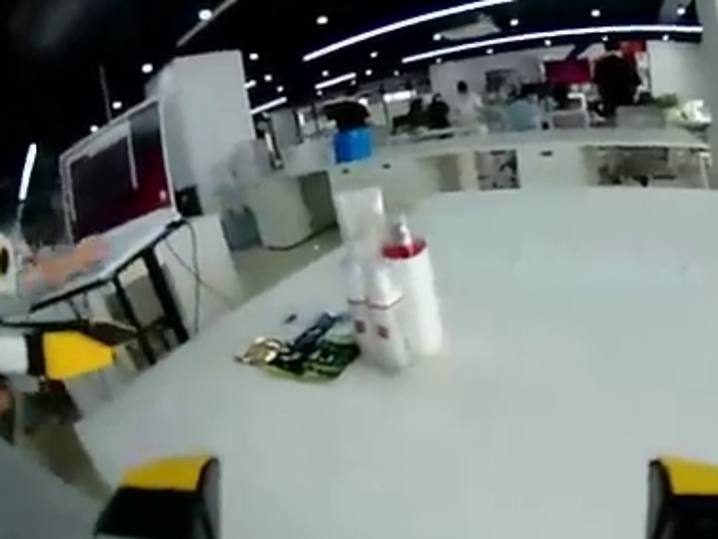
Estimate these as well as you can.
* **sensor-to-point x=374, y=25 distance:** 4.5 m
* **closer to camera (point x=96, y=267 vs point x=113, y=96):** point x=96, y=267
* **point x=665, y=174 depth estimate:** 2.4 m
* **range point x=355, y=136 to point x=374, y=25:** 2.5 m
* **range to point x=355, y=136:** 3.1 m
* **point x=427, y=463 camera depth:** 0.3 m
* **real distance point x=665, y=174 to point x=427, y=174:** 2.0 m
